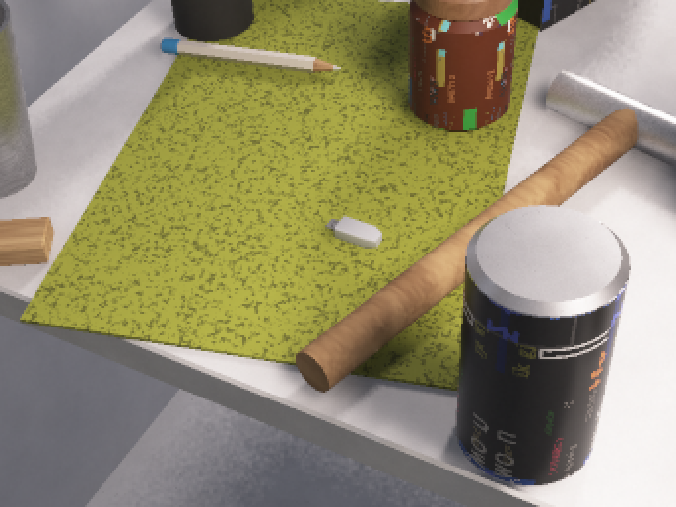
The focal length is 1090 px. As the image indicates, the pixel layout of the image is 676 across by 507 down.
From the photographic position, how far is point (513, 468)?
503 millimetres

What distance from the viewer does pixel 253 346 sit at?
0.58m

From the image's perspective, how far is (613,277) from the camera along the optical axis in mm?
442

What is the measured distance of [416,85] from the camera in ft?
2.31

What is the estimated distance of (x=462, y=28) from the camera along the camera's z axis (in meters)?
0.66

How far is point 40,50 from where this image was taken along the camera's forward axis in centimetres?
120.6

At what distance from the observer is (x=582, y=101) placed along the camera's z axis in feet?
2.30
